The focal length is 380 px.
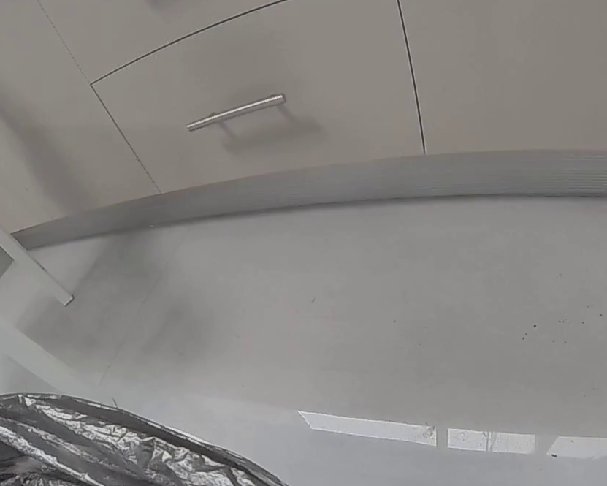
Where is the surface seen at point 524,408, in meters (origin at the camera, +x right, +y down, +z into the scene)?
(0.219, 0.153, 0.314)

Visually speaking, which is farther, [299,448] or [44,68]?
[44,68]

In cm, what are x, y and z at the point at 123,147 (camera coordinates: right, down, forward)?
(-30.3, -17.0, 61.4)

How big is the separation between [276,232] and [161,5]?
38.5cm

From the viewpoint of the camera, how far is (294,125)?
512 millimetres

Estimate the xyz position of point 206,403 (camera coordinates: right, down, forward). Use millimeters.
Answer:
(-123, 199, 437)

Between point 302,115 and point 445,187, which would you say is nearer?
point 302,115

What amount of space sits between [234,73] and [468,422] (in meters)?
0.49

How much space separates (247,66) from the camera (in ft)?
1.54

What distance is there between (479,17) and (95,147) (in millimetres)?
613

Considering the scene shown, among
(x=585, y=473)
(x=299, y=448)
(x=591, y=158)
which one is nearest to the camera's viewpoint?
(x=585, y=473)

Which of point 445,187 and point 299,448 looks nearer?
point 299,448

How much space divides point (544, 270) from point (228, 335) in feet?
1.40

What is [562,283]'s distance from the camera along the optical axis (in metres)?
0.41

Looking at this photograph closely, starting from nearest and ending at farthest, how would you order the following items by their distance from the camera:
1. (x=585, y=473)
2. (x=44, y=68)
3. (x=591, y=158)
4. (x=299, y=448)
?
(x=585, y=473)
(x=299, y=448)
(x=591, y=158)
(x=44, y=68)

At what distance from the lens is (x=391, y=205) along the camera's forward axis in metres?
0.61

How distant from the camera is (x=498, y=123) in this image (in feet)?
1.40

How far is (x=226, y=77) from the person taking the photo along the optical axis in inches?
19.11

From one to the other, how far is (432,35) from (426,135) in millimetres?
124

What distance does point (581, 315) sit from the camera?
14.38 inches

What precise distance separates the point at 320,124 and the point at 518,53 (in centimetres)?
25.1

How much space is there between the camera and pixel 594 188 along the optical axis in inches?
18.97

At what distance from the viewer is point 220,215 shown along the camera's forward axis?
30.05 inches
